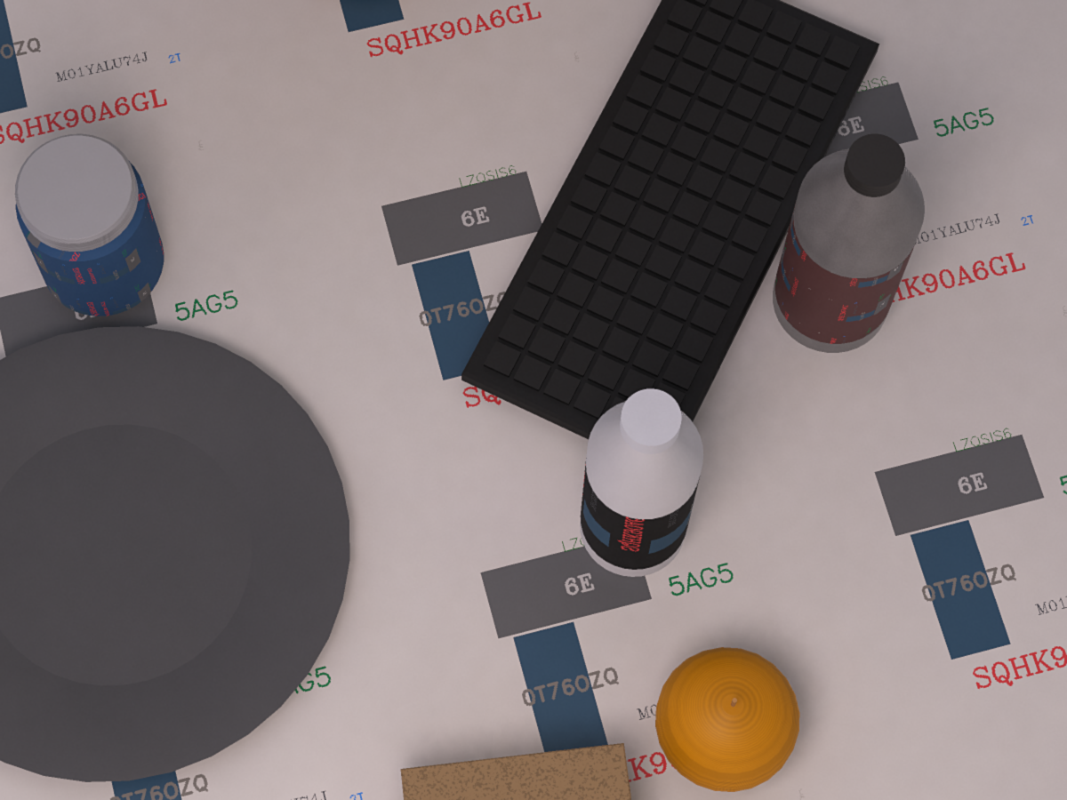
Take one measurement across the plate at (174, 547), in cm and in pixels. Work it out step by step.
Actual size ≈ 25.3 cm
Opposite edges: (174, 332), (174, 770)
Size in pixels = 770 − 332 = 438 px
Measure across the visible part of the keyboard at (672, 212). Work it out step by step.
Actual size ≈ 13.0 cm
Opposite edges: (574, 163), (771, 262)
Size in pixels = √((771 − 574)² + (262 − 163)²) = 220 px
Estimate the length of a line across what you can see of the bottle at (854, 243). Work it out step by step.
Actual size ≈ 6.6 cm
Opposite edges: (791, 223), (907, 261)
Size in pixels = √((907 − 791)² + (261 − 223)²) = 122 px
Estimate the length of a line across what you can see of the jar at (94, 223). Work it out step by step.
Actual size ≈ 6.9 cm
Opposite edges: (28, 245), (149, 205)
Size in pixels = √((149 − 28)² + (245 − 205)²) = 127 px
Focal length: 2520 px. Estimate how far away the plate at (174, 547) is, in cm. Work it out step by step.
Depth = focal length × actual size ÷ size in pixels = 2520 × 25.3 ÷ 438 = 145.6 cm
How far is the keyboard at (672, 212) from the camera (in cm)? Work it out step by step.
Depth = focal length × actual size ÷ size in pixels = 2520 × 13.0 ÷ 220 = 148.9 cm
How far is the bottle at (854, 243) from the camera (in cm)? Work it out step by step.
Depth = focal length × actual size ÷ size in pixels = 2520 × 6.6 ÷ 122 = 136.3 cm
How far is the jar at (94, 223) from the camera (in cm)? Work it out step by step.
Depth = focal length × actual size ÷ size in pixels = 2520 × 6.9 ÷ 127 = 136.9 cm
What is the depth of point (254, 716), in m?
1.370
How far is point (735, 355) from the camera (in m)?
1.460
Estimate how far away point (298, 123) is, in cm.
150.6
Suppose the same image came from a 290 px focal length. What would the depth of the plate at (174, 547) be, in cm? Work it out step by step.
Depth = focal length × actual size ÷ size in pixels = 290 × 25.3 ÷ 438 = 16.8 cm
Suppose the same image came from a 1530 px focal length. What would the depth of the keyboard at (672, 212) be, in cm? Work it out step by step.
Depth = focal length × actual size ÷ size in pixels = 1530 × 13.0 ÷ 220 = 90.4 cm
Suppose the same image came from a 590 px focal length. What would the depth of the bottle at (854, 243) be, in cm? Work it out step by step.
Depth = focal length × actual size ÷ size in pixels = 590 × 6.6 ÷ 122 = 31.9 cm
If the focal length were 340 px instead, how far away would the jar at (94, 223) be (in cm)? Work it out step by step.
Depth = focal length × actual size ÷ size in pixels = 340 × 6.9 ÷ 127 = 18.5 cm
